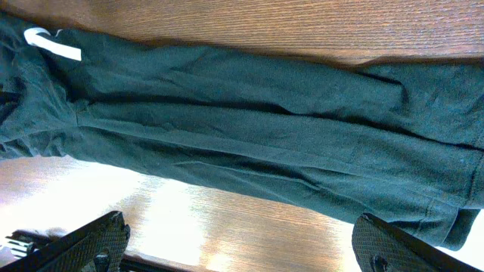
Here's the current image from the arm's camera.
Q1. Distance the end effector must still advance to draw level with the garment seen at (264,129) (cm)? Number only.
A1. 17.5

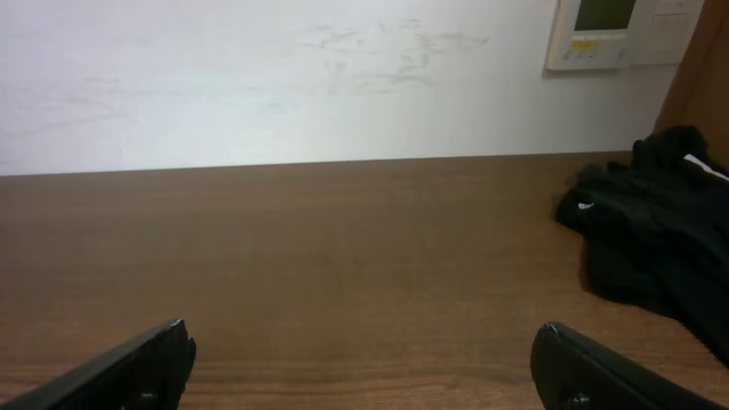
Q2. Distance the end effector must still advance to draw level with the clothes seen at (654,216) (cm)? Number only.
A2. 28.4

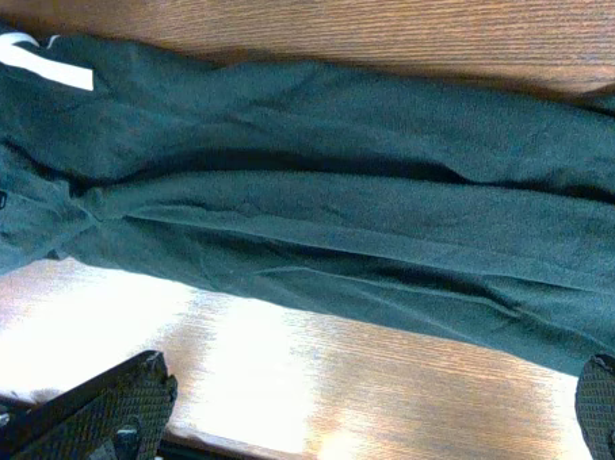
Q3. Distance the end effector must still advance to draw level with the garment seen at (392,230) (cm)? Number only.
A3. 17.6

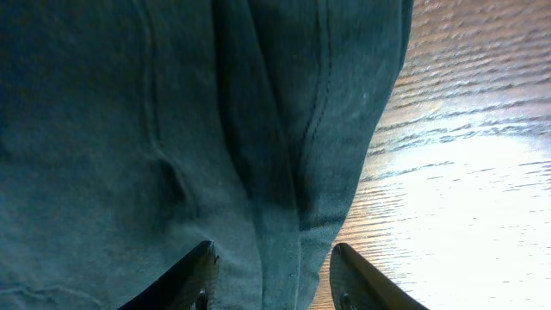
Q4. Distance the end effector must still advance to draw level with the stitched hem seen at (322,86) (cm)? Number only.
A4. 1.6

